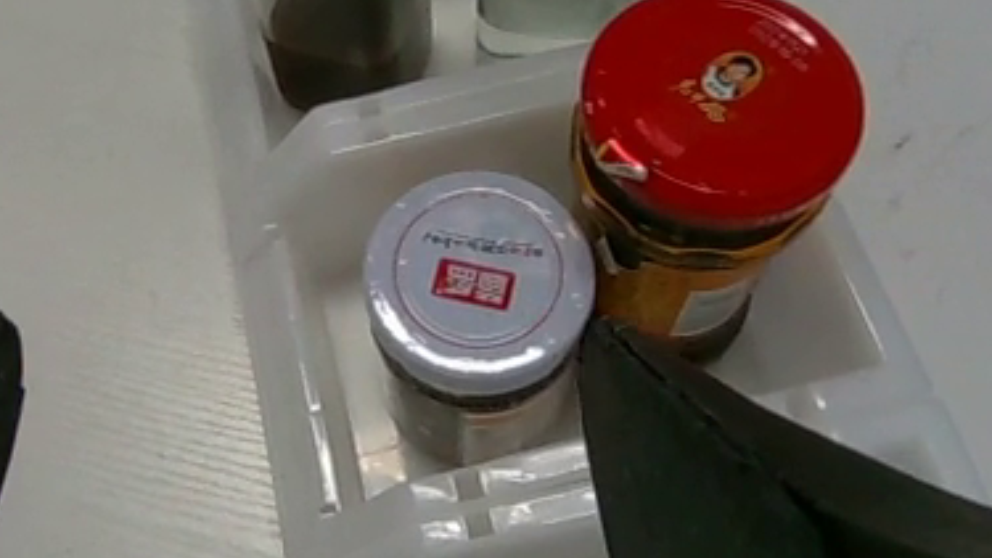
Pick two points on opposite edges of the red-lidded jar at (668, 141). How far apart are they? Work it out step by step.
Actual size ≈ 6.1 cm
Endpoints: (582, 86), (802, 227)
Size in pixels = √((802 - 582)² + (227 - 86)²) = 261 px
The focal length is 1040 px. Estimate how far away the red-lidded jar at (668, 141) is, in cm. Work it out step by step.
Distance = focal length · actual size / size in pixels = 1040 · 6.1 / 261 = 24.3 cm
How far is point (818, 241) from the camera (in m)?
0.292
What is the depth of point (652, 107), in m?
0.244
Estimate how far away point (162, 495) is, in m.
0.353
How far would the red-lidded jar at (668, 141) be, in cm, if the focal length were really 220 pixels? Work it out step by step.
Distance = focal length · actual size / size in pixels = 220 · 6.1 / 261 = 5.1 cm
